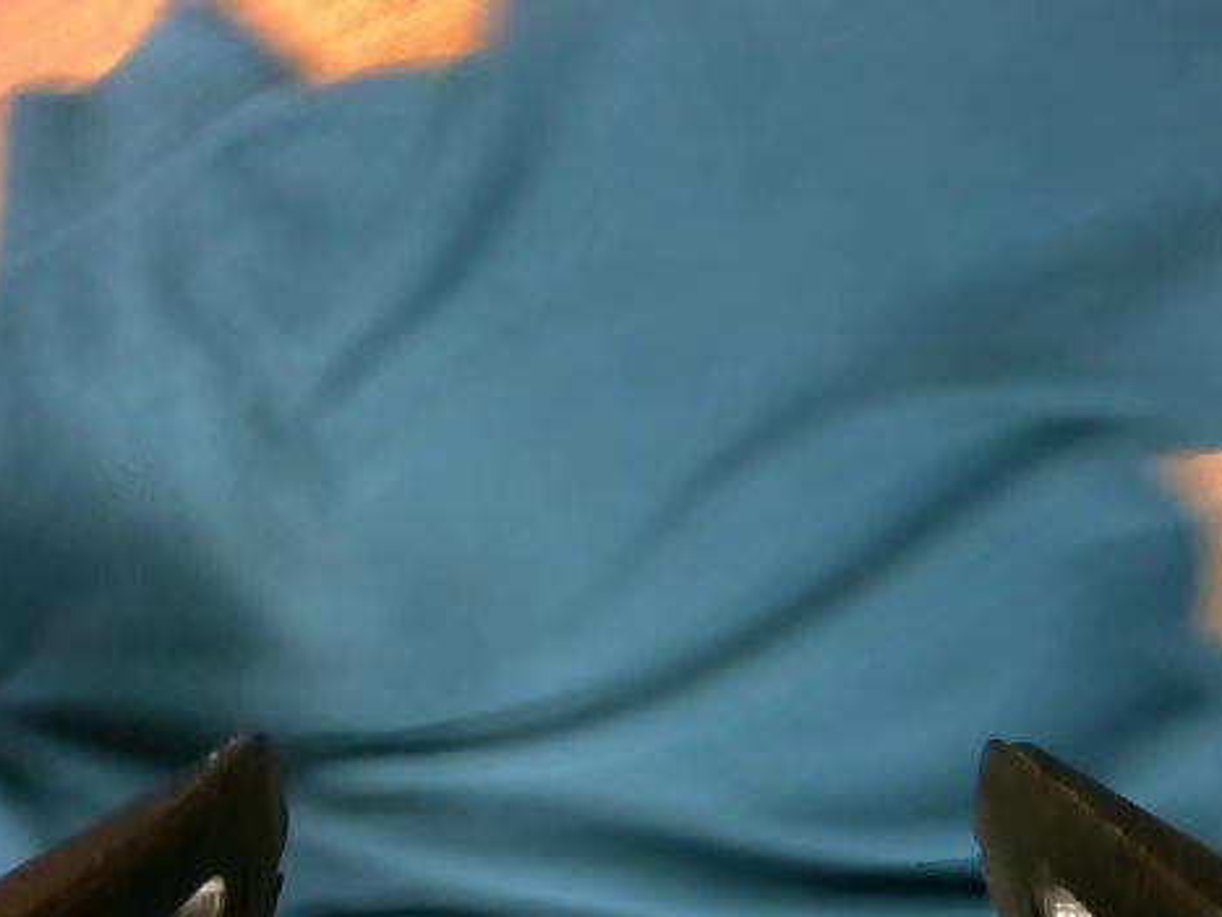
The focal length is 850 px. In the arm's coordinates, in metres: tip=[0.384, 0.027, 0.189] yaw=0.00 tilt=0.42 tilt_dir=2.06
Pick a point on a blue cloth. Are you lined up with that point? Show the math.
Blue cloth: pixel (570, 395)
Going straight down, the gripper lands at: (770, 535)
Error right in the image ≈ -0.071 m
Error up in the image ≈ 0.048 m
Image right, in the arm's axes = (cos(yaw), sin(yaw)) = (cos(0.00), sin(0.00)) = (1.000, 0.000)
Image up, in the arm's axes = (-sin(yaw), cos(yaw)) = (0.000, 1.000)
Move = error right × image right + error up × image up = -0.071 × (1.000, 0.000) + 0.048 × (0.000, 1.000) = (-0.071, 0.048) m
New position = tip + move = (0.384, 0.027) + (-0.071, 0.048) = (0.313, 0.075) m
Distance to move = √((-0.071)² + 0.048²) = 0.086 m
Lined up (within 0.02 m)? 0.086 ≥ 0.02, so no
